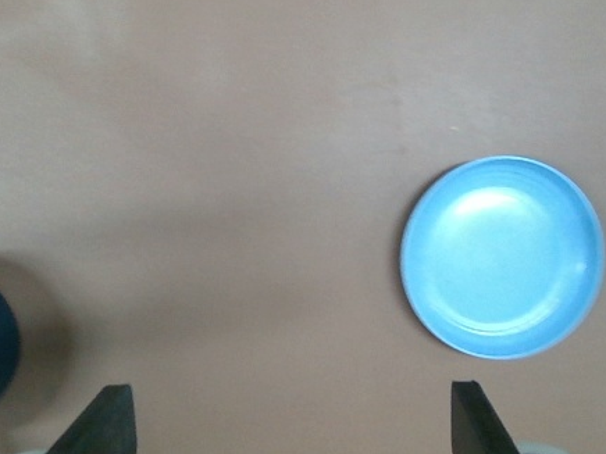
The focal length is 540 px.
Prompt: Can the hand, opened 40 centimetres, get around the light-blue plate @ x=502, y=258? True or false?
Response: true

